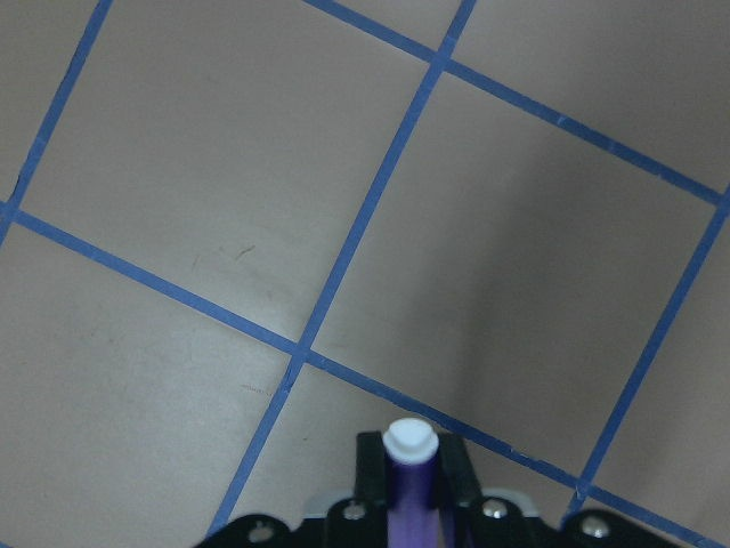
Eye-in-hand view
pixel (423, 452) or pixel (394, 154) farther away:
Pixel (394, 154).
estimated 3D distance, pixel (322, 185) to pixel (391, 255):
7 cm.
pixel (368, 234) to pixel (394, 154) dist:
6 cm.
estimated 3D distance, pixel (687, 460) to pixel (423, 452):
36 cm.
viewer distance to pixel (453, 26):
39 cm.
